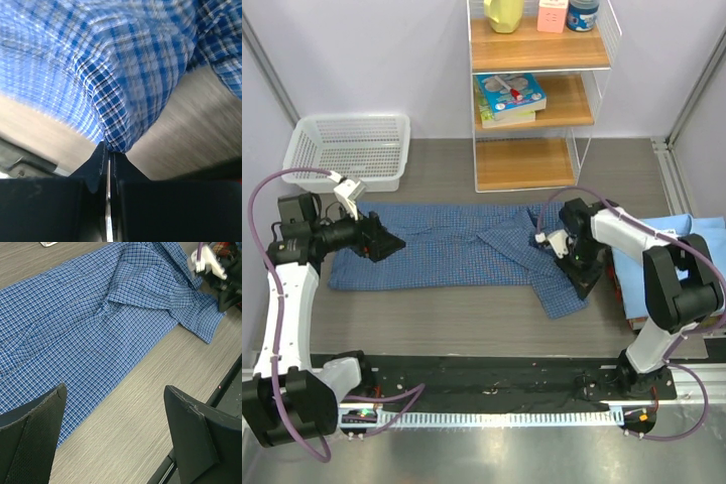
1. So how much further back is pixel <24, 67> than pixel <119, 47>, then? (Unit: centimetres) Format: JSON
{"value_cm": 3.9}
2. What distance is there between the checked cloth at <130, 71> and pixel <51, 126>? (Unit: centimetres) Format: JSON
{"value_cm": 12.8}
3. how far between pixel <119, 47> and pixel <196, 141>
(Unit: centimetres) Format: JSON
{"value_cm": 11.8}
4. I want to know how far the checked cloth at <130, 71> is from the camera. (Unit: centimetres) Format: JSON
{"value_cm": 9.9}
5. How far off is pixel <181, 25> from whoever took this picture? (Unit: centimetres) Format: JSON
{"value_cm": 8.9}
